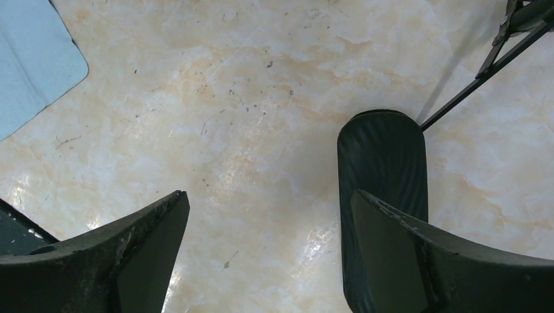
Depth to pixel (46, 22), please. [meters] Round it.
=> Looking through the camera, pixel (46, 22) is about 0.26m away.
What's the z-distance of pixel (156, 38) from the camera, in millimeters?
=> From the lens, pixel (156, 38) is about 247mm away.
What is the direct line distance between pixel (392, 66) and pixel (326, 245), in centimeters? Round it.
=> The segment joining pixel (392, 66) and pixel (326, 245) has a length of 16cm.
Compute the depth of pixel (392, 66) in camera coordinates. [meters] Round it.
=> From the lens, pixel (392, 66) is about 0.22m away.
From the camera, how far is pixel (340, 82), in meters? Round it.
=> Along the camera's viewing axis, pixel (340, 82) is 0.23m out.
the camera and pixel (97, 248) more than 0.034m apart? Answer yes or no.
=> Yes
